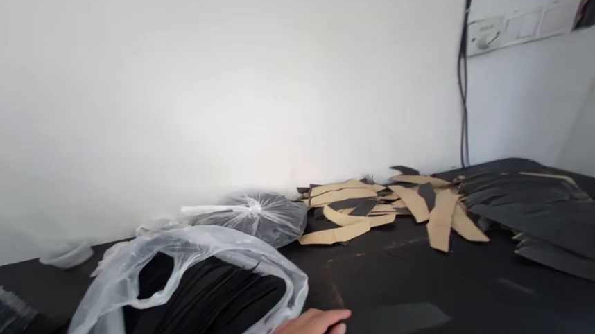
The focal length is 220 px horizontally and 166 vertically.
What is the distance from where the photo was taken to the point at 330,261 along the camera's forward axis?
48.5cm

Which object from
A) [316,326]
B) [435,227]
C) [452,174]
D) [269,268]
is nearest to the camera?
[316,326]

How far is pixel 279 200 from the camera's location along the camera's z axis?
1.962 ft

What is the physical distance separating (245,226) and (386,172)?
1.670 ft

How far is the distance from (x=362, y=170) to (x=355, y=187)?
9.8 cm

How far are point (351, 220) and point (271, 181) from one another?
0.31 m

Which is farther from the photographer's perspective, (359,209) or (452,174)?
(452,174)

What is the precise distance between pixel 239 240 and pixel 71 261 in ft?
2.05

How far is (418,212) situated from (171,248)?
0.62 m

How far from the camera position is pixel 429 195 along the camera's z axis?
2.040 ft

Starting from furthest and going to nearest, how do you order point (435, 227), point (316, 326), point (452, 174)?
1. point (452, 174)
2. point (435, 227)
3. point (316, 326)

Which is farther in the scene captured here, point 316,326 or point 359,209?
point 359,209

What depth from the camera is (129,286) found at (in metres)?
0.39

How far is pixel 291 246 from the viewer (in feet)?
1.84

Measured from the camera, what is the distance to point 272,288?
0.39 metres

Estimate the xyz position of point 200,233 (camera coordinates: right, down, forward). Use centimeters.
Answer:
(-23.1, 21.1, 49.6)

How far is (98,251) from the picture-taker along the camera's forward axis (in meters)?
0.69

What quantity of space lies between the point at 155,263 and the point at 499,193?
2.635 feet

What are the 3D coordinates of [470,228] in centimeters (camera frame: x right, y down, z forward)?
(36.5, 17.6, 50.0)

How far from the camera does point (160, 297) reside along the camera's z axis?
1.205ft

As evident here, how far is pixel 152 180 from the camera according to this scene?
0.80 meters

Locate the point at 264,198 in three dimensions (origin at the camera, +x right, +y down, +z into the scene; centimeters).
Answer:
(-9.3, 11.9, 60.8)
